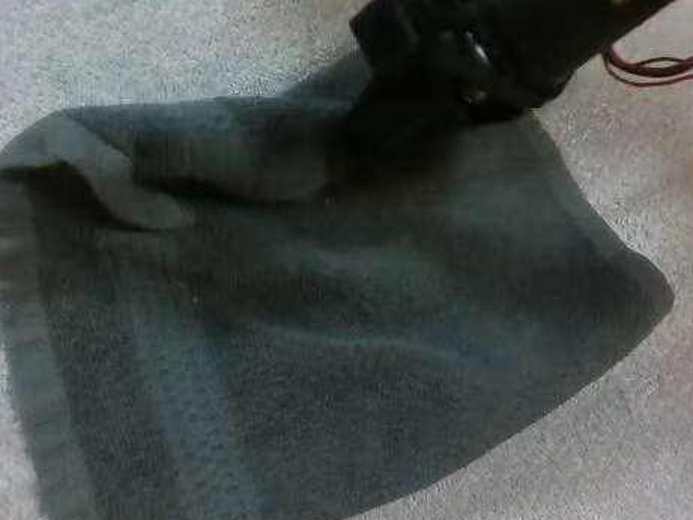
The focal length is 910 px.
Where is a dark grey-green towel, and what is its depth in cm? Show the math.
Position in the image: (257, 349)
Edge pixels: (251, 99), (391, 499)
Span in pixels = sqrt((391 - 251)^2 + (499 - 99)^2) = 424 px
Actual span: about 17.9 cm
Depth = focal length * actual span / span in pixels = 910 * 17.9 / 424 = 38.4 cm
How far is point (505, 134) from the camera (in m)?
0.460
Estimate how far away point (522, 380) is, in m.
0.406
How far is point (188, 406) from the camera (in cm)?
34.7
